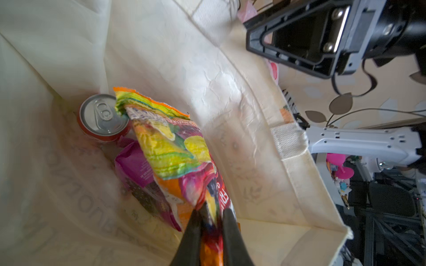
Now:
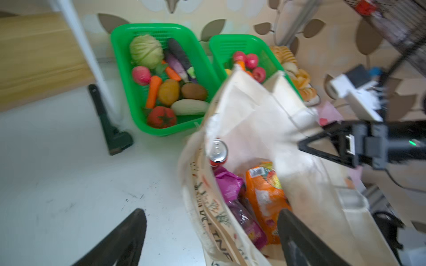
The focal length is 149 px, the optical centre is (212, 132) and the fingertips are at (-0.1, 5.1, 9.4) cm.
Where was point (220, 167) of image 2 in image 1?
[122, 140]
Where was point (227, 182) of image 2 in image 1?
[140, 157]
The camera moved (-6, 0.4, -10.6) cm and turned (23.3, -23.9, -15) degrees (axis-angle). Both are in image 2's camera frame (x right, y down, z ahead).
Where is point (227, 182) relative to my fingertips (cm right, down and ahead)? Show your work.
Match in image 1: (140, 157)
Lens distortion: small
Without the rotation = (140, 157) rotated by (-23.3, 23.9, 15) degrees = (191, 207)
Parallax in x = 191 - 227 = -36 px
Pixels from centre = 191 - 212 = -21 px
Depth = (focal length · move right - pixels from centre · move ahead) / parallax = (149 · (-6) - (-21) · (-10.6)) / (-36) = (-894 - 222.6) / (-36) = -1116.6 / (-36) = 31.0 cm
Right of the camera ≈ 3.2 cm
Down from the camera ≈ 9.7 cm
Offset = (right, down, depth) - fingertips = (3.2, 9.7, 31.0) - (-0.1, 5.1, 9.4) = (3.3, 4.6, 21.6) cm
Between the fingers? no
